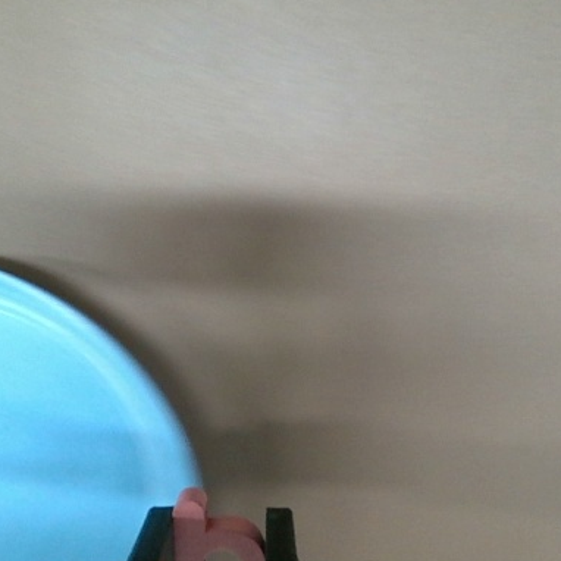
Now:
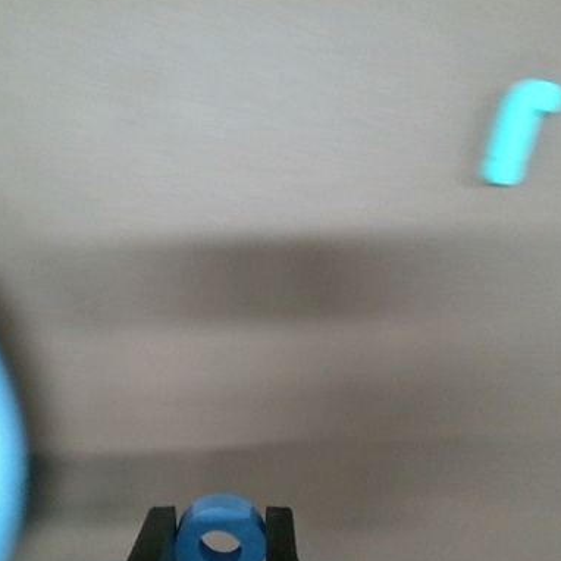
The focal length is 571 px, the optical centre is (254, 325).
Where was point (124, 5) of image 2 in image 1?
[347, 177]
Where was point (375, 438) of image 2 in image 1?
[485, 554]
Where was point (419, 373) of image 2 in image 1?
[533, 507]
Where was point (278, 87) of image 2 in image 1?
[466, 264]
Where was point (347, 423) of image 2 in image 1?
[464, 540]
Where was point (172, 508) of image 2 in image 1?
on the gripper
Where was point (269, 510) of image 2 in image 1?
on the gripper
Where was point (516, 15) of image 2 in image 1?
out of view
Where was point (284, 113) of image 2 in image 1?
[467, 286]
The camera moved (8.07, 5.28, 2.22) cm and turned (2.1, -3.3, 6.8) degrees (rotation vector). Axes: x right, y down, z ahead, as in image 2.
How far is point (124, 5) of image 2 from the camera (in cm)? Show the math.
In image 1: (347, 177)
Lens distortion: small
Without the rotation = (347, 177) rotated by (-2.1, 3.3, -6.8) degrees = (363, 186)
Shift in x = 363 − 124 = 239 px
Pixels from centre = 363 − 254 = 109 px
Depth = (focal length × move right − pixels from centre × move ahead) ÷ shift = (571 × 8.07 − 109 × 2.22) ÷ 239 = (4607.97 − 241.98) ÷ 239 = 4365.99 ÷ 239 = 18.3 cm
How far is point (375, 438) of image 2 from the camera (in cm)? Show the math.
In image 1: (485, 554)
Lens distortion: small
Without the rotation = (485, 554) rotated by (-2.1, 3.3, -6.8) degrees = (556, 553)
Shift in x = 556 − 375 = 181 px
Pixels from centre = 556 − 254 = 302 px
Depth = (focal length × move right − pixels from centre × move ahead) ÷ shift = (571 × 8.07 − 302 × 2.22) ÷ 181 = (4607.97 − 670.44) ÷ 181 = 3937.53 ÷ 181 = 21.8 cm
